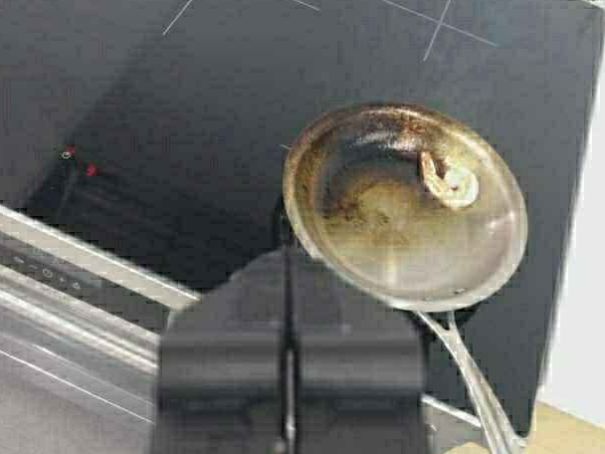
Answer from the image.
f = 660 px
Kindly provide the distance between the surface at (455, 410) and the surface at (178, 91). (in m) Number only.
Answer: 0.367
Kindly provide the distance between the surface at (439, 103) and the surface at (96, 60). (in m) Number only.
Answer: 0.329
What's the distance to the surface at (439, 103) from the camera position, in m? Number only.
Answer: 0.652
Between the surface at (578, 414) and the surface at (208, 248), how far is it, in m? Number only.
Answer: 0.327
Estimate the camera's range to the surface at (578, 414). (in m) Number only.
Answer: 0.531
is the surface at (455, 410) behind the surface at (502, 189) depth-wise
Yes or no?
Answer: no
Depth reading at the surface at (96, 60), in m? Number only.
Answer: 0.613
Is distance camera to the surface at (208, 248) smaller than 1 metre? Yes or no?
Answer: yes
